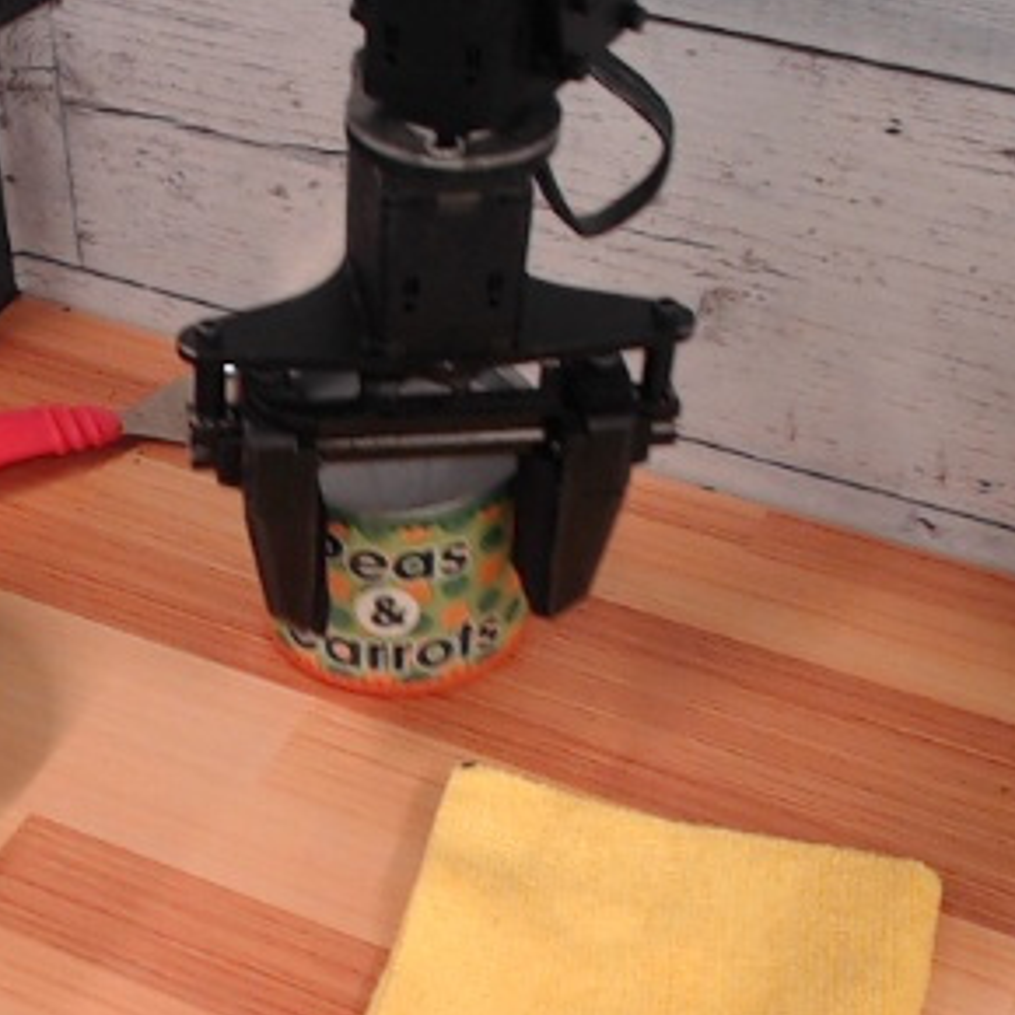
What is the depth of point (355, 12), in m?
0.39
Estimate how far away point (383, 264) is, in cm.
40.0
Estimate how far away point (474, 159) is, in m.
0.38
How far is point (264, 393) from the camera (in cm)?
42.0
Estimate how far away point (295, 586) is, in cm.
44.2
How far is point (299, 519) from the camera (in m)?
0.43
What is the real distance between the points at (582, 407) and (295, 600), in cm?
7.1
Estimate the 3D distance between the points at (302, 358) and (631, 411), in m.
0.07
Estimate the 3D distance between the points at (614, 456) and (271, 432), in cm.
7.0
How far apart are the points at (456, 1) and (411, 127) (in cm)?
2.6
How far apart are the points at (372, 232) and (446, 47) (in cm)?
4.3
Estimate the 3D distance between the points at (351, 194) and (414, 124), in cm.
4.6
